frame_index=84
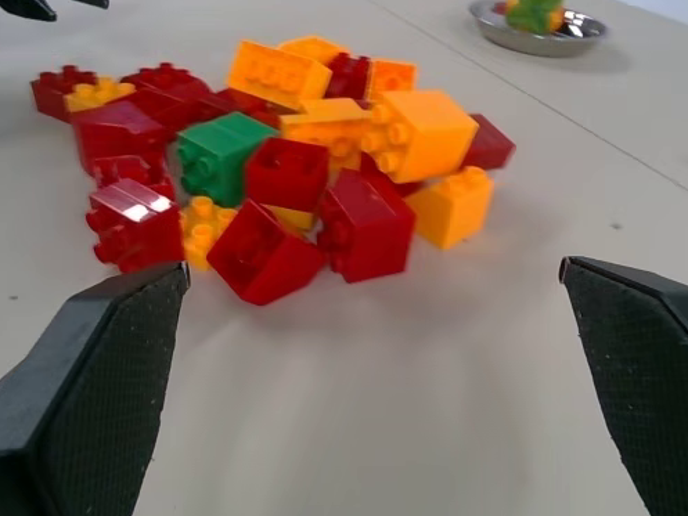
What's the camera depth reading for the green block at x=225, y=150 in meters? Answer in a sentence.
The camera is 0.251 m from the green block at x=225, y=150.
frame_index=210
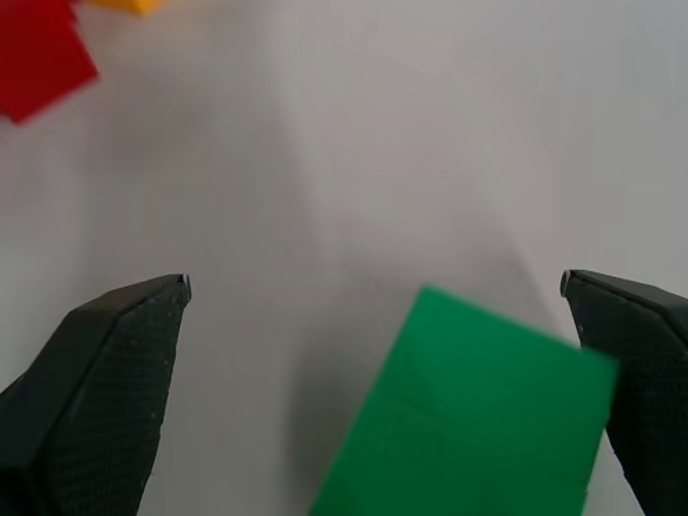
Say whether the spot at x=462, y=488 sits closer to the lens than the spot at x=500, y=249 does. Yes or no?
Yes
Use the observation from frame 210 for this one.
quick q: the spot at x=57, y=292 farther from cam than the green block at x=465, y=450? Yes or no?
Yes
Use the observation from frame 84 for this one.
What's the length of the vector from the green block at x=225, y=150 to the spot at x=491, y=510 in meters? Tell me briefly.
Somewhere around 0.182 m.
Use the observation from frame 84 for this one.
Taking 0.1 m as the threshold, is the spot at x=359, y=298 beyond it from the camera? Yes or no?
Yes
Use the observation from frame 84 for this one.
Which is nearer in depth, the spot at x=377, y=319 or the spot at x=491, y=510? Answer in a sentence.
The closer one is the spot at x=491, y=510.
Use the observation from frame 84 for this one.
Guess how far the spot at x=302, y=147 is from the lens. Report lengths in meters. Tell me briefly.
Somewhere near 0.252 m.
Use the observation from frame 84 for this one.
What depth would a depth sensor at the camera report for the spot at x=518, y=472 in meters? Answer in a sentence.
The spot at x=518, y=472 sits about 0.170 m away.
